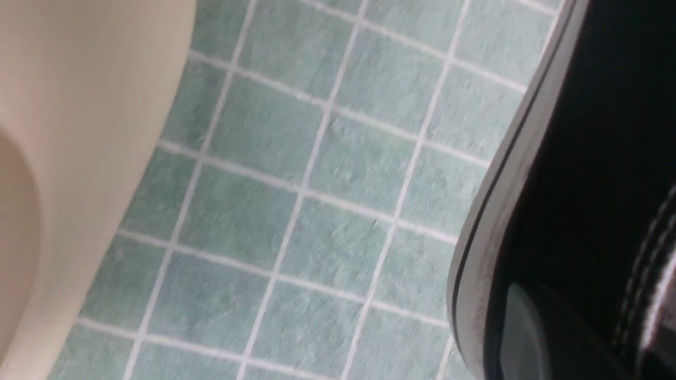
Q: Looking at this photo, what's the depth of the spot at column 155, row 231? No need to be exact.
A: 25 cm
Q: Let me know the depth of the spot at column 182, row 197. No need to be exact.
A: 25 cm
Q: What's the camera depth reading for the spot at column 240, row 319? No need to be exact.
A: 26 cm
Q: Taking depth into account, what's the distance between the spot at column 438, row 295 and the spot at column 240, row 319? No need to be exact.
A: 10 cm
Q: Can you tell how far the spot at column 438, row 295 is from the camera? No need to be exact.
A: 29 cm
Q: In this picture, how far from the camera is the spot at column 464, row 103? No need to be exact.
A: 28 cm
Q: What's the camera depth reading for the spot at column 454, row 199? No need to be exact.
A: 29 cm
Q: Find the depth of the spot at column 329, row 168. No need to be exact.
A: 27 cm
